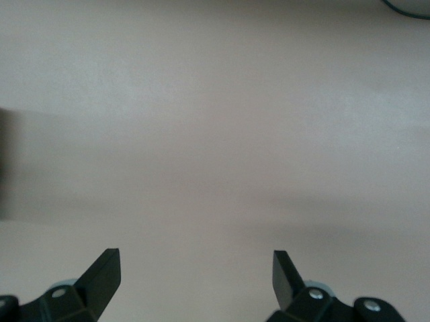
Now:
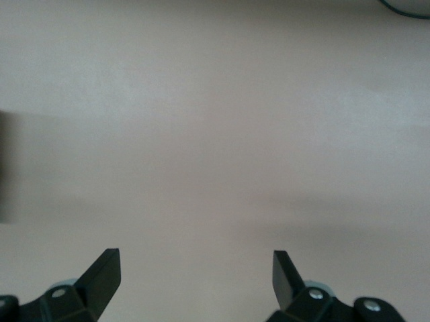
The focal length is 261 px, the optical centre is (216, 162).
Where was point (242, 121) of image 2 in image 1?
[244, 121]
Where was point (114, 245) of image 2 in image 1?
[114, 244]
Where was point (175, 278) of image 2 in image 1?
[176, 278]
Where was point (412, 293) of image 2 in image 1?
[412, 293]
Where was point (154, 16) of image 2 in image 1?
[156, 15]
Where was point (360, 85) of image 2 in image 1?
[362, 85]
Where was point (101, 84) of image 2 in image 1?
[103, 83]
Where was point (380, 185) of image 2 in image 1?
[381, 185]
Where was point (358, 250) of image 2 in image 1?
[359, 250]
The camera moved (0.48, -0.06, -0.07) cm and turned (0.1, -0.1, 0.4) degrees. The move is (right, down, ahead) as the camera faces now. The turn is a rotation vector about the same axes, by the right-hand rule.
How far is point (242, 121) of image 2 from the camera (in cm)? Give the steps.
Same point in image 1: (244, 121)
Lens distortion: small
Corrected for the turn = (244, 121) rotated by (-0.1, 0.1, -0.4) degrees = (244, 121)
Parallax in x = 244 - 242 = 2 px, too small to triangulate
Depth by eye ≈ 56.1 cm
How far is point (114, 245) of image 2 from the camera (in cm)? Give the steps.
Same point in image 1: (114, 244)
Lens distortion: small
Corrected for the turn = (114, 244) rotated by (-0.1, 0.1, -0.4) degrees = (115, 245)
Parallax in x = 115 - 114 = 1 px, too small to triangulate
Depth by eye ≈ 59.2 cm
